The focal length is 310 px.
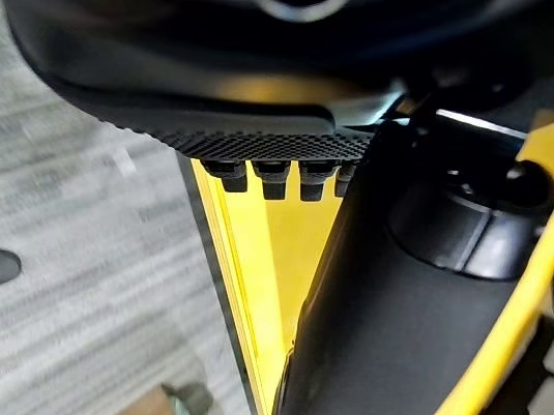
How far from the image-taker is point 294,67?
0.048 m

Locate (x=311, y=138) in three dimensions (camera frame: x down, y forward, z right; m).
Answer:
(-0.016, 0.073, 0.008)

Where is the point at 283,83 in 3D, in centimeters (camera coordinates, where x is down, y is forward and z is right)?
(-2.0, 5.1, 0.1)

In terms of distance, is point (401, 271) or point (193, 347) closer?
point (401, 271)

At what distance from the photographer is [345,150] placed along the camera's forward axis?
0.085 m

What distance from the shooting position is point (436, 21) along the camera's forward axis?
0.040 m

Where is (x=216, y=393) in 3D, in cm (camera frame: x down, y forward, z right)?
(53.2, 89.1, -17.0)

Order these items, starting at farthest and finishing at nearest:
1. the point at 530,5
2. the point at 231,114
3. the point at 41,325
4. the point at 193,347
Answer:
the point at 193,347
the point at 41,325
the point at 231,114
the point at 530,5

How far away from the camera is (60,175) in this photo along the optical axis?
49.5cm

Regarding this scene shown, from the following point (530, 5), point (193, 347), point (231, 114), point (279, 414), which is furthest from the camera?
point (193, 347)

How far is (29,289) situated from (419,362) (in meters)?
0.643

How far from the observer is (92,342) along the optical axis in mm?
615

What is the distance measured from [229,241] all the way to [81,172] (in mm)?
252

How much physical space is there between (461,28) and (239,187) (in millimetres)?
142

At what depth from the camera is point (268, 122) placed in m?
0.061

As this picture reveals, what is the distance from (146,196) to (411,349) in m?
0.585

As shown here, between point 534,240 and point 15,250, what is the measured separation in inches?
24.84

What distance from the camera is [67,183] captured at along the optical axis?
0.504 meters

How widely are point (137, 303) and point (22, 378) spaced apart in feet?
0.699

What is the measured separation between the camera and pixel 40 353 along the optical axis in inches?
22.36

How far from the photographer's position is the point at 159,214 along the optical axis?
1.979 ft

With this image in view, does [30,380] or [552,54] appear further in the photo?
[30,380]

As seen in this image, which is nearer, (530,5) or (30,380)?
(530,5)
